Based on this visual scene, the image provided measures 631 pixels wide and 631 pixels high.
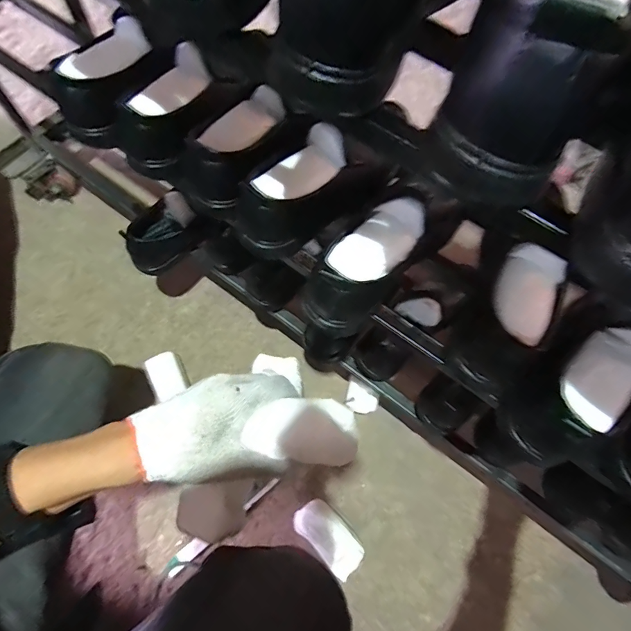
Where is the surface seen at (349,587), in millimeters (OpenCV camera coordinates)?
(58, 465, 682)

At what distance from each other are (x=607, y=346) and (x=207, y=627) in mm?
428

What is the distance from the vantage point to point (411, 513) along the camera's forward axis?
73.4 centimetres

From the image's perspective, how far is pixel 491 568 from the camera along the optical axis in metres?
0.695

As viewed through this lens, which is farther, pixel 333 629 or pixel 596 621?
pixel 596 621

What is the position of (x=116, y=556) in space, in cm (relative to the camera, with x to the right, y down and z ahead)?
(-34.1, 41.3, 68.3)

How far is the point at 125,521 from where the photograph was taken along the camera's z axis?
2.302ft

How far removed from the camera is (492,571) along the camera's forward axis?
69.3cm

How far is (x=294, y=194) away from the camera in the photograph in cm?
42.0

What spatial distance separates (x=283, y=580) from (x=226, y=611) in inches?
2.06

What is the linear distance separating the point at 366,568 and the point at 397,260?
22.76 inches

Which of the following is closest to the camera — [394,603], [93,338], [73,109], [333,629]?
[333,629]

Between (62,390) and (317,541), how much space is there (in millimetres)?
447

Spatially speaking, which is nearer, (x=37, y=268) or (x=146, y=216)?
(x=146, y=216)

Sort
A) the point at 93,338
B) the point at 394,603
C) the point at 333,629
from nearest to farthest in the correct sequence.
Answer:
the point at 333,629 → the point at 394,603 → the point at 93,338

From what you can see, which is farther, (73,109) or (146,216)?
(146,216)

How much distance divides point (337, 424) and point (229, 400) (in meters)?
0.098

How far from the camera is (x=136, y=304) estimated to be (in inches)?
34.00

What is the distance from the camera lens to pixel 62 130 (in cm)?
87.6

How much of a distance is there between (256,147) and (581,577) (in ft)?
2.908

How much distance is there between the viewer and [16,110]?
1.099 m

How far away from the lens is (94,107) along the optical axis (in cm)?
49.6

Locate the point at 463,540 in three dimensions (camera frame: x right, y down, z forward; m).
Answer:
(0.266, 0.404, 0.716)
